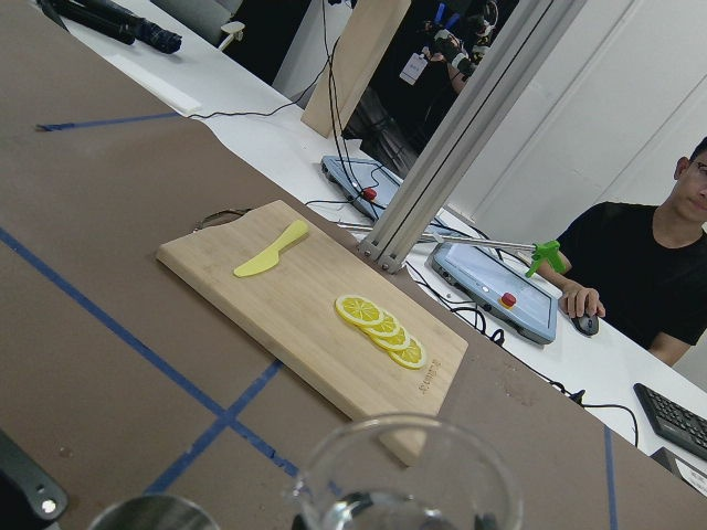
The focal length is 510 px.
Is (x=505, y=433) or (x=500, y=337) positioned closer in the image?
(x=505, y=433)

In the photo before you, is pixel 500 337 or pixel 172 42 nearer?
pixel 500 337

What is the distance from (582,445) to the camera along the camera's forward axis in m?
0.658

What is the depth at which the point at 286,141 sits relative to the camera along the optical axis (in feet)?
4.017

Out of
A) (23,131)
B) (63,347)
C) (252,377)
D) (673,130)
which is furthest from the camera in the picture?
(673,130)

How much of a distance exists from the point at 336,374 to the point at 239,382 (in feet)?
0.319

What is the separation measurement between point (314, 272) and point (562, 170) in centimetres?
210.5

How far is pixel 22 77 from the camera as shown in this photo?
67.1 cm

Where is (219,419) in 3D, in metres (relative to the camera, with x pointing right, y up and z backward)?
(-0.112, -0.128, -0.421)

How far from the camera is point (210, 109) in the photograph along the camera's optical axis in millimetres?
1147

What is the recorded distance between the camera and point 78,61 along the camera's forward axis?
30.99 inches

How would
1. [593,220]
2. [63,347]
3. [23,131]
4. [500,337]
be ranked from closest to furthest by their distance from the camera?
[63,347]
[23,131]
[500,337]
[593,220]

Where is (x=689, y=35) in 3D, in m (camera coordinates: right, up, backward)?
(1.363, 0.926, -2.065)

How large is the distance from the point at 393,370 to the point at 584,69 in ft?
7.107

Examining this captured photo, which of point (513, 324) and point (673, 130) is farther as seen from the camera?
point (673, 130)

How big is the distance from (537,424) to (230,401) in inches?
15.82

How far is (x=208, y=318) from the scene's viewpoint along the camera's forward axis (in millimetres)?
502

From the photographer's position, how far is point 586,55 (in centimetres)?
221.7

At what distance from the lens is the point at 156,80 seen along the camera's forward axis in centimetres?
112.0

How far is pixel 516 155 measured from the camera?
2454mm

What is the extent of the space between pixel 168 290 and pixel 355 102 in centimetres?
102.0

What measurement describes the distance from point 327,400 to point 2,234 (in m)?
0.332

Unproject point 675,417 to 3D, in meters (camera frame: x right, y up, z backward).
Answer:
(0.673, -0.325, -1.069)
